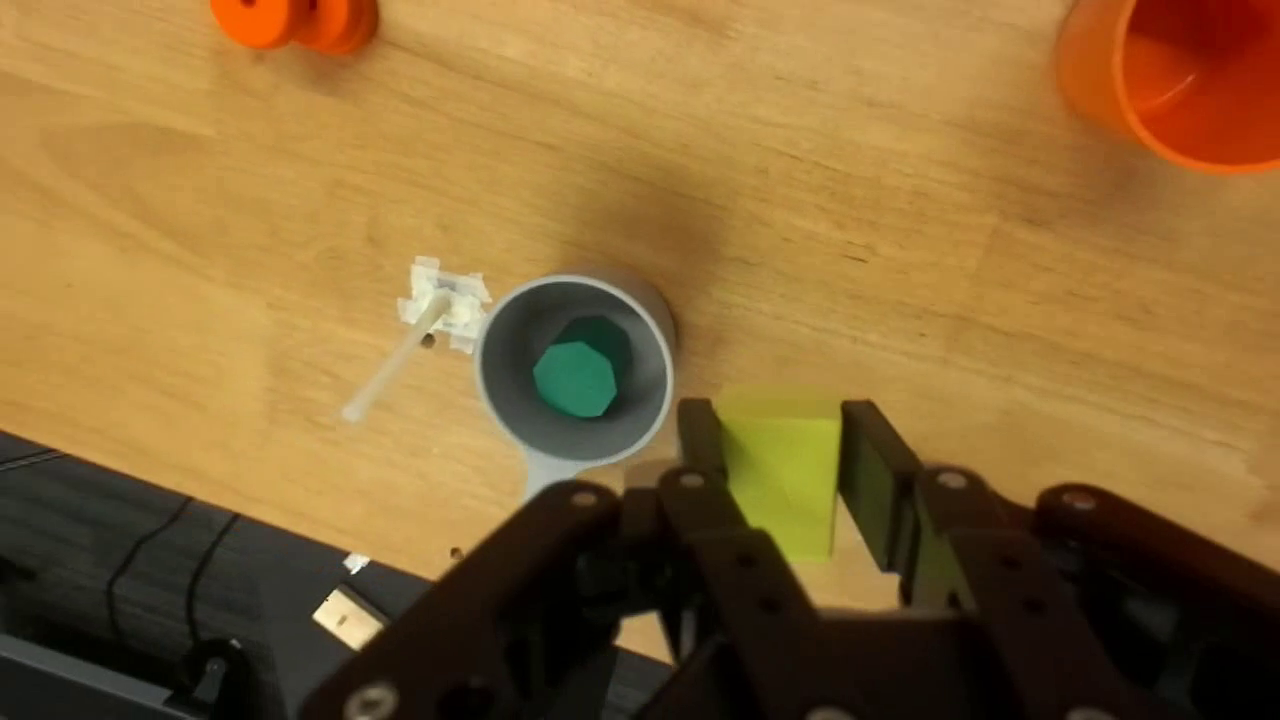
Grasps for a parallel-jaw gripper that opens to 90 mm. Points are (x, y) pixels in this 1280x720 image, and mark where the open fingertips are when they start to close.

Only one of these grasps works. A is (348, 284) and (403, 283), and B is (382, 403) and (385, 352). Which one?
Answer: B

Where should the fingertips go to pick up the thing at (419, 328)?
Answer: [[353, 363], [417, 364]]

